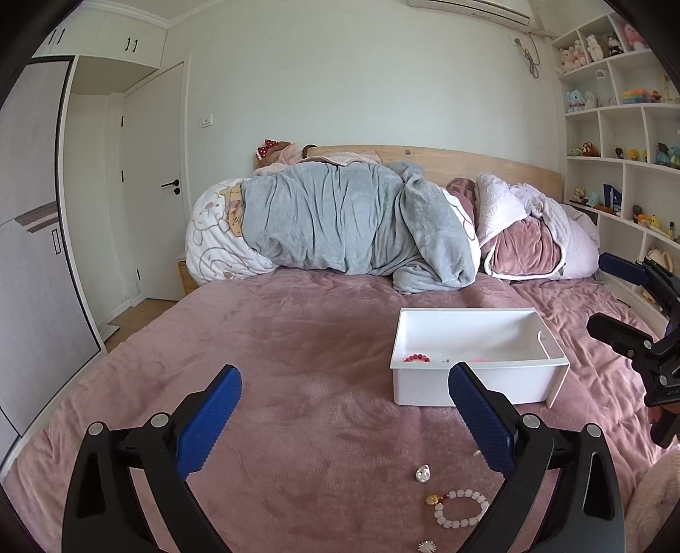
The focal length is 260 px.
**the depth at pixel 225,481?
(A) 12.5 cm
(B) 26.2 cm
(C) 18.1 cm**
B

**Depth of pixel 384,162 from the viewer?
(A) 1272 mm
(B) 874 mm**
A

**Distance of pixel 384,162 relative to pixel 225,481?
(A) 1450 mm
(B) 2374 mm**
A

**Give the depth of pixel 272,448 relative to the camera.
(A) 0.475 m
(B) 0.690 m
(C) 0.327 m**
C

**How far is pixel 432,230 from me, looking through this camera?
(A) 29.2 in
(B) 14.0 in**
A

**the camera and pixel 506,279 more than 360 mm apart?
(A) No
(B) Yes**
B

